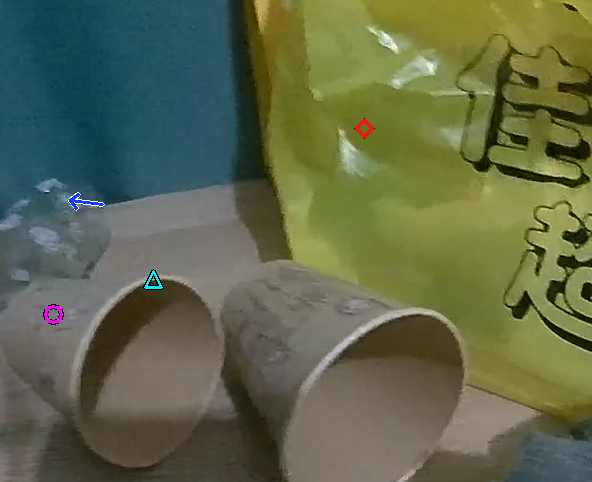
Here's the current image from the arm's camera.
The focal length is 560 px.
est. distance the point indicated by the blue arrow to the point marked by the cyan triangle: 16 cm
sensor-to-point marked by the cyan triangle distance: 19 cm
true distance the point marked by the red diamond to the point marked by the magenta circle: 15 cm
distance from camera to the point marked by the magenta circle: 20 cm
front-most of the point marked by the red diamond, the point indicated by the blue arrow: the point marked by the red diamond
